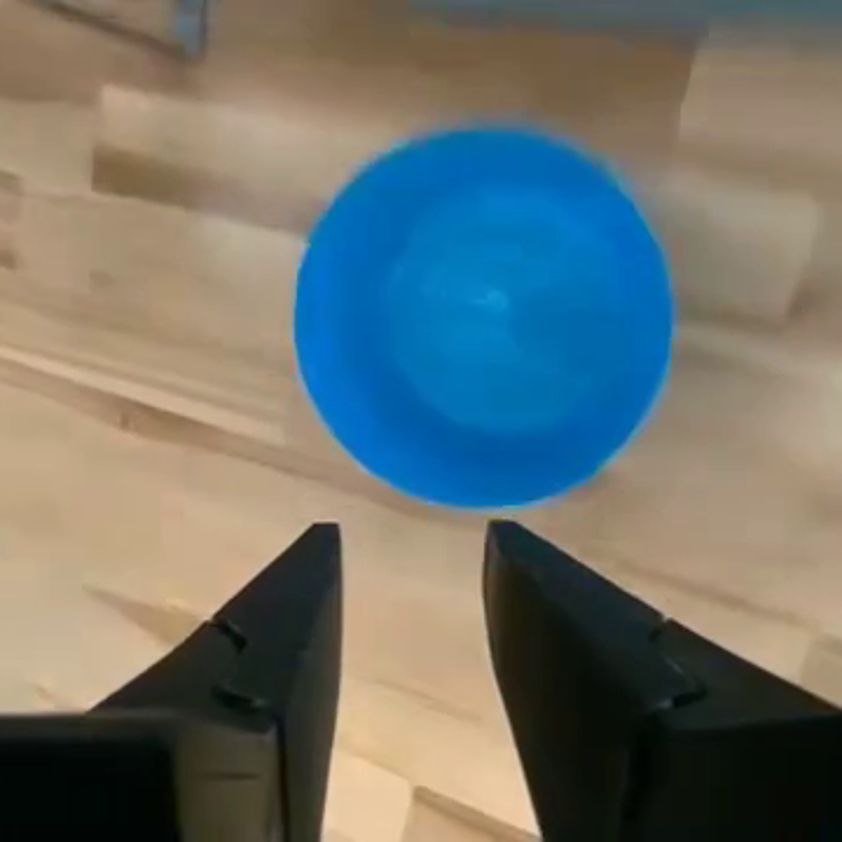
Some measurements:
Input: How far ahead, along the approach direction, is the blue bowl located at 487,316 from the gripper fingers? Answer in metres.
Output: The forward offset of the blue bowl located at 487,316 from the gripper's fingertips along the gripper's axis is 0.184 metres.
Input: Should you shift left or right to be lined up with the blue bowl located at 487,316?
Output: In the photo, the blue bowl located at 487,316 is found to the right of the gripper.
